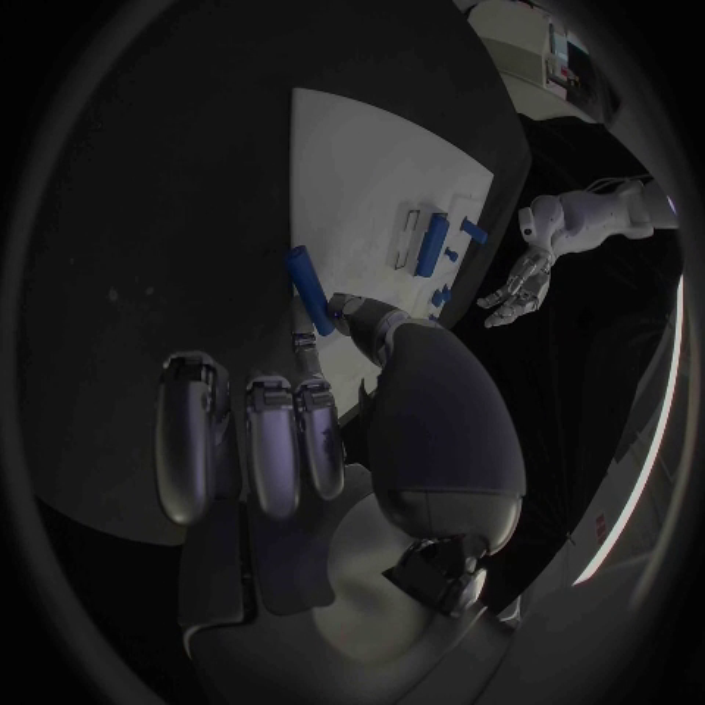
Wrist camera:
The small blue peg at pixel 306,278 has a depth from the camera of 12.0cm.
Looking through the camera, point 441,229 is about 17.7cm away.
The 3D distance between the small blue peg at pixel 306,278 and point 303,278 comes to 0.2cm.
